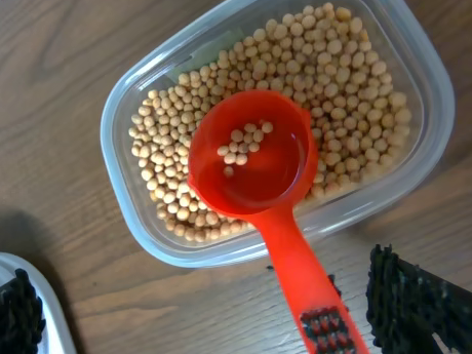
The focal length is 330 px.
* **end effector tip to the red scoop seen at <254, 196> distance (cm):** 8.8
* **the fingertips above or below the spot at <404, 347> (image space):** above
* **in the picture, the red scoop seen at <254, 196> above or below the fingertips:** above
